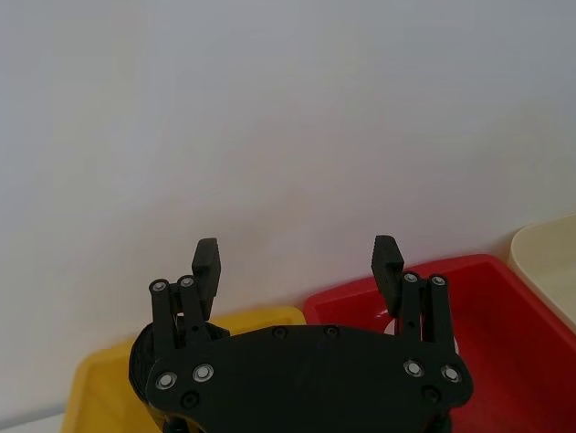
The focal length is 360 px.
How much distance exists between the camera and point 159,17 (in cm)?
17.2

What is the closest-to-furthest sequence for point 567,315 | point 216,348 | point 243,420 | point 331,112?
point 243,420
point 216,348
point 331,112
point 567,315

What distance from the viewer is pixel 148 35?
0.17 m

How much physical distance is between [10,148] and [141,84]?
7.2 centimetres

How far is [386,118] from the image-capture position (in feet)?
0.78

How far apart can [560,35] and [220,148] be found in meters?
0.25

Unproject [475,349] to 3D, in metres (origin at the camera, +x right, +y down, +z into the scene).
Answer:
(0.167, 0.119, 0.319)

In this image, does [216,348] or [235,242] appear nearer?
[216,348]

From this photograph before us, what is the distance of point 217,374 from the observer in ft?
0.36

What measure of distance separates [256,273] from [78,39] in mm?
177

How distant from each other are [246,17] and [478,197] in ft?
0.79

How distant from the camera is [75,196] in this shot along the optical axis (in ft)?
0.65

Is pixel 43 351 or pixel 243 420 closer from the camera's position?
pixel 243 420

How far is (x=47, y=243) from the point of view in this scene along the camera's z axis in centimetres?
20.6

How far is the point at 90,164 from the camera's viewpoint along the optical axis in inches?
7.62

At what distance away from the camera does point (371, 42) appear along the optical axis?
8.28 inches

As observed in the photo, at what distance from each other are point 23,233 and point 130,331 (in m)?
0.10

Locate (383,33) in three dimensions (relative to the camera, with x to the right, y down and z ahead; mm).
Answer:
(56, -107, 210)

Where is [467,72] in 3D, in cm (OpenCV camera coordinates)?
(12.1, -9.7, 24.1)

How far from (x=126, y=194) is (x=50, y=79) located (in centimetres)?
6.8

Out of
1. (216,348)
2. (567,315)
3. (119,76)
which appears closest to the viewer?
(216,348)

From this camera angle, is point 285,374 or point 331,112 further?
point 331,112

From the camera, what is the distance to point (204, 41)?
0.599 ft
